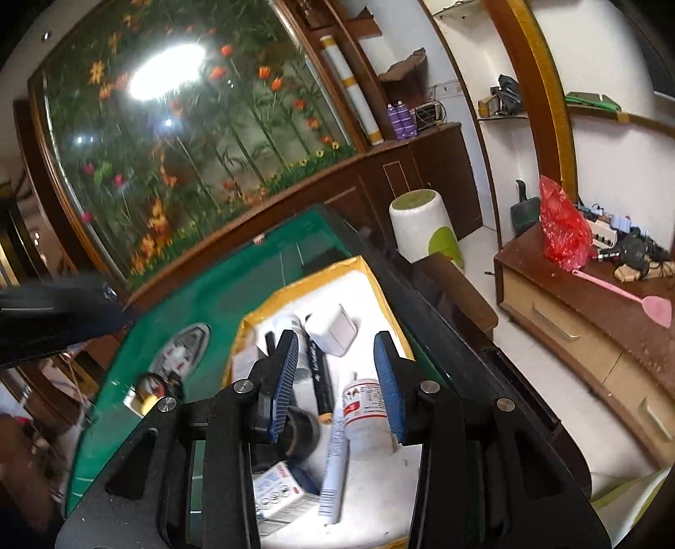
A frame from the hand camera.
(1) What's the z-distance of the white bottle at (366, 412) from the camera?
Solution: The z-distance from the camera to the white bottle at (366, 412) is 16.9 centimetres.
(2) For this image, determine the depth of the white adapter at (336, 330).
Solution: The estimated depth of the white adapter at (336, 330) from the camera is 24.7 centimetres.
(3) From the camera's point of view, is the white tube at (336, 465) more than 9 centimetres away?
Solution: Yes
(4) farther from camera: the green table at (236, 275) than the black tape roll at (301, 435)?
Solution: Yes
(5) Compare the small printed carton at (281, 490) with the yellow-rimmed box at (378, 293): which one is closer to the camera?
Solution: When the small printed carton at (281, 490) and the yellow-rimmed box at (378, 293) are compared by distance to the camera, the closer is the small printed carton.
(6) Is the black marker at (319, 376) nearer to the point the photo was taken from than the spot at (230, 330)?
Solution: Yes
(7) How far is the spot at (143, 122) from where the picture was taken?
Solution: The estimated depth of the spot at (143, 122) from the camera is 99.7 centimetres.
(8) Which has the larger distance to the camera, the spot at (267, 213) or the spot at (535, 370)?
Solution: Of the spot at (267, 213) and the spot at (535, 370), the one farther from the camera is the spot at (267, 213).
